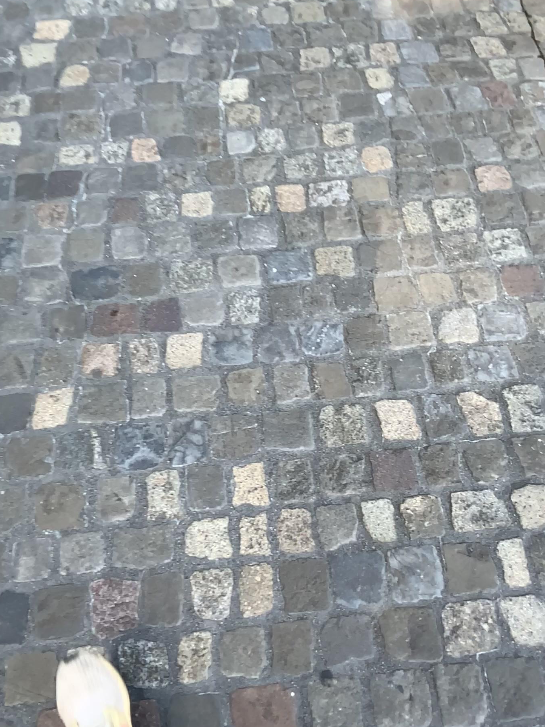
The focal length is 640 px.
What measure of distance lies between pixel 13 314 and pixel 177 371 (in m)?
0.42

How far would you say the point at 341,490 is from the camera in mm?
1301

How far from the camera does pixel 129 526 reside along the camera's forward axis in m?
1.27

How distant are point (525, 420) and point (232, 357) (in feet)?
2.13

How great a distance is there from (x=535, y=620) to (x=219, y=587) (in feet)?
1.92

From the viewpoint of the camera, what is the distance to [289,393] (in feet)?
4.60

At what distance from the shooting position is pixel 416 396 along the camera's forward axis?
1.40m

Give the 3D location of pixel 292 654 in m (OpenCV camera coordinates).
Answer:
(0.04, 0.52, 1.16)

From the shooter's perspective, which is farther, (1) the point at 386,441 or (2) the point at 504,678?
(1) the point at 386,441

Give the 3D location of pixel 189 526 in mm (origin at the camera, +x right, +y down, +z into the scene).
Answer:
(-163, 322, 1270)

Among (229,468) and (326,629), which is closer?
(326,629)

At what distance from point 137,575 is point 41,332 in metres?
0.60

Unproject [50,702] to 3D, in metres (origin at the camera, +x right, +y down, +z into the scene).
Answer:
(-0.39, 0.59, 1.13)

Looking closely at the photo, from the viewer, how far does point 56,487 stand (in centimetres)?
131

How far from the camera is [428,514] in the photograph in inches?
50.3

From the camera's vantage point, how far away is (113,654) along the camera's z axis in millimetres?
1160

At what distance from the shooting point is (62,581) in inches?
48.2

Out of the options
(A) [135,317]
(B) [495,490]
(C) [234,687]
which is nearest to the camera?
(C) [234,687]

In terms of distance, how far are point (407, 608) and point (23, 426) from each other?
86 centimetres

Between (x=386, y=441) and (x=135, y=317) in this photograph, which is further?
(x=135, y=317)

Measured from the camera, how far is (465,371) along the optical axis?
1.43m

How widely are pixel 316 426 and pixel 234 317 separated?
326 millimetres

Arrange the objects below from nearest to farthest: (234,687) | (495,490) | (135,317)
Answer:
(234,687) < (495,490) < (135,317)
